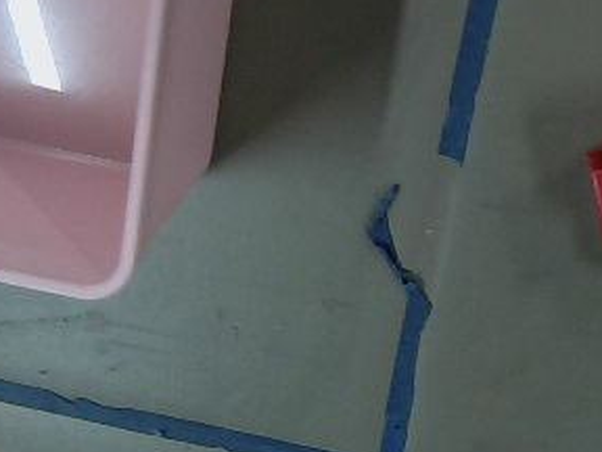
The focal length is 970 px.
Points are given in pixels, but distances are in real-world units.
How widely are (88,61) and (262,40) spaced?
65 millimetres

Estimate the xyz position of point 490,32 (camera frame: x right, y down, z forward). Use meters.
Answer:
(0.067, -0.069, 0.339)

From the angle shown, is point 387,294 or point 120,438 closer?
point 387,294

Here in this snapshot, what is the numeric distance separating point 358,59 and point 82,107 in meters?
0.106

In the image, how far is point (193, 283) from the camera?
0.390m

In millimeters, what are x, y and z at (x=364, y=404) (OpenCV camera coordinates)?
(26, 72, 390)

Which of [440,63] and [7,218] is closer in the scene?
[7,218]

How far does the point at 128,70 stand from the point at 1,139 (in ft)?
0.192

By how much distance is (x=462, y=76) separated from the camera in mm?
345

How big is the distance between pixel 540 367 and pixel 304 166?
0.120 metres

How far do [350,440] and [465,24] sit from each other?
17.3 cm

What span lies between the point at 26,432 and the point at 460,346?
0.188 metres

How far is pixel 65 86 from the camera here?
374 millimetres

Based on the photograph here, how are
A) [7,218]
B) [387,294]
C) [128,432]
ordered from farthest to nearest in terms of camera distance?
[128,432] → [387,294] → [7,218]

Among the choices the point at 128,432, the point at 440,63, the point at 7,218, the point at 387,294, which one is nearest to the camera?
the point at 7,218

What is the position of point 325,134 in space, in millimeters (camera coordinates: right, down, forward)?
(9, -34, 362)

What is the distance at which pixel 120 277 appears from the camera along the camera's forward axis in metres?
0.276

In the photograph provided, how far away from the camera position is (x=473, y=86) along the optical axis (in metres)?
0.346

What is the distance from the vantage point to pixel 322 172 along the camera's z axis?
14.42 inches

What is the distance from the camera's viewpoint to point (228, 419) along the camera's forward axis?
40.4 cm

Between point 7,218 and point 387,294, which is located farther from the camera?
point 387,294

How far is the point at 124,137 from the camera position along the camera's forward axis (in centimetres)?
37.5

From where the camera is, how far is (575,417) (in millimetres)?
374
